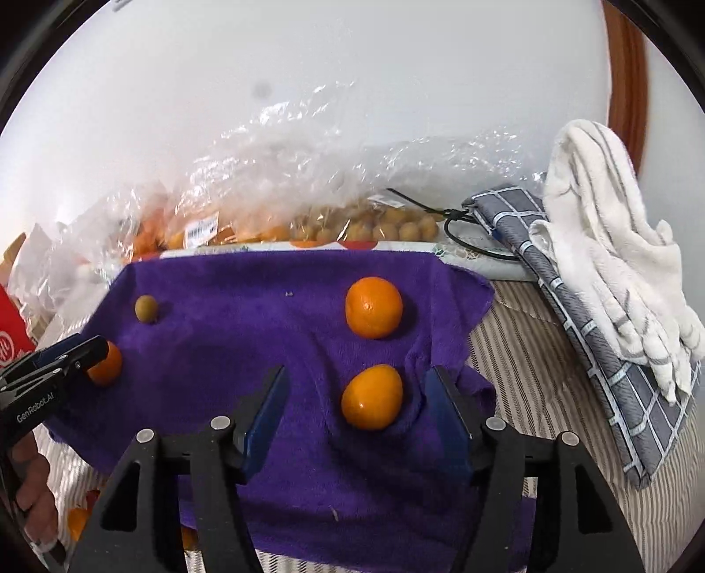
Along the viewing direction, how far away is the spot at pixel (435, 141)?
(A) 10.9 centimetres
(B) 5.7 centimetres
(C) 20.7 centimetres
(C)
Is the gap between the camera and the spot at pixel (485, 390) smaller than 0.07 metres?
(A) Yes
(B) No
(B)
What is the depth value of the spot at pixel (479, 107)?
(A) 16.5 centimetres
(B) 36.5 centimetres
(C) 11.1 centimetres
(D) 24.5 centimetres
(D)
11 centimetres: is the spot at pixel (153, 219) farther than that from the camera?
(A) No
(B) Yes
(B)
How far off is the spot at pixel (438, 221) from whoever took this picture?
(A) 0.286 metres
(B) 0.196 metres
(A)
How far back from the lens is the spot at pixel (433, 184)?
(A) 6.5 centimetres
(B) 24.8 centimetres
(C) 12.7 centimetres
(B)
